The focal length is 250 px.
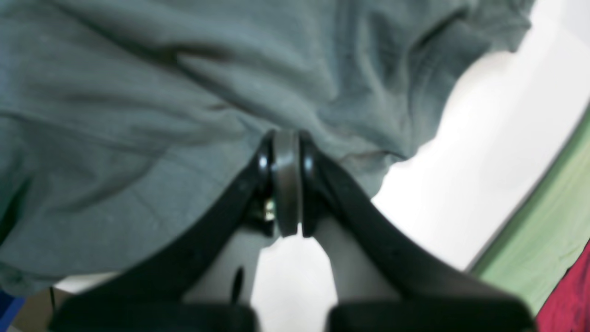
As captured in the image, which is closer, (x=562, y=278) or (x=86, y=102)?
(x=86, y=102)

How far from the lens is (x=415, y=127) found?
0.19 meters

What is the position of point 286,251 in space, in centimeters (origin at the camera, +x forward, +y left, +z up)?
(20.1, 0.8, -6.8)

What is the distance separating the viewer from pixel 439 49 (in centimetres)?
18.1

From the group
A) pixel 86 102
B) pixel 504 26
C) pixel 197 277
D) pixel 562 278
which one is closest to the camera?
pixel 197 277

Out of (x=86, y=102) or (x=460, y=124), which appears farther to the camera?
(x=460, y=124)

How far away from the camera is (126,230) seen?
0.529 feet

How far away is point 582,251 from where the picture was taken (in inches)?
12.57

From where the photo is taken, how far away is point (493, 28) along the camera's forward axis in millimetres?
188

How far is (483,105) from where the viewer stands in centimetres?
20.7

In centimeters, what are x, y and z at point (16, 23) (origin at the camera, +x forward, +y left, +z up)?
(11.8, 13.4, 6.8)

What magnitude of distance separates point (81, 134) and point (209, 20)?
95mm

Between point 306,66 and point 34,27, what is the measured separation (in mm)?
140

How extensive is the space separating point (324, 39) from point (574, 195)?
33.1 centimetres

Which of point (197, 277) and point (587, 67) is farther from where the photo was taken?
point (587, 67)

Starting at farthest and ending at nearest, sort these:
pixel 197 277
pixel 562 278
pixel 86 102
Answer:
pixel 562 278, pixel 86 102, pixel 197 277

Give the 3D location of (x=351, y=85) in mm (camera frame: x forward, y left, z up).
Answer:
(171, -38, 55)

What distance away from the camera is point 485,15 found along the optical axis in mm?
183

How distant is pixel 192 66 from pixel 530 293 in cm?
44.7

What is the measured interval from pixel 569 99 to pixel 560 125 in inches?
0.95

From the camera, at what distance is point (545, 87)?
0.22 metres

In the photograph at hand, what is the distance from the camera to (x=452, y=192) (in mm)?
227

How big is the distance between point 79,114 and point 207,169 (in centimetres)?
7.3
